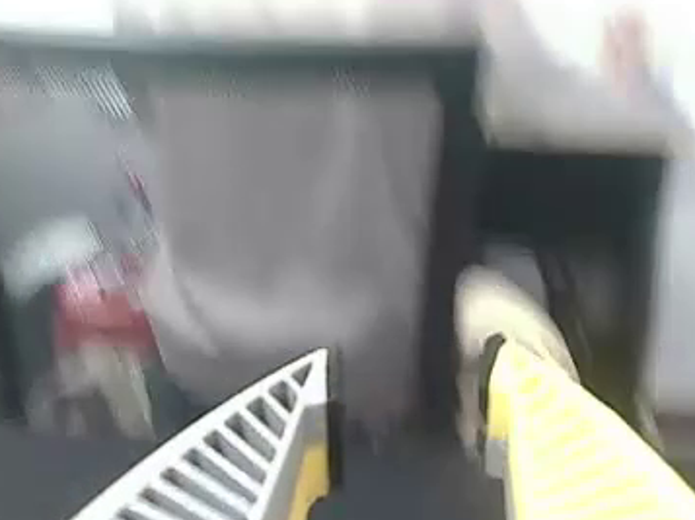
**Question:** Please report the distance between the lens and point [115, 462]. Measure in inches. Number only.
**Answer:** 21.4

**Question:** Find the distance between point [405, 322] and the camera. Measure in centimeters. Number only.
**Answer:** 70.1

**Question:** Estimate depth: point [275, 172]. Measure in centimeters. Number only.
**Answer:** 66.3

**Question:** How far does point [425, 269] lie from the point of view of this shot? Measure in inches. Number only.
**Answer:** 26.9

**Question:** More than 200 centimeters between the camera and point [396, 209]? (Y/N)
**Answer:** N

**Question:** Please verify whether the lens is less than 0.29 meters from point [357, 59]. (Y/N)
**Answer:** N

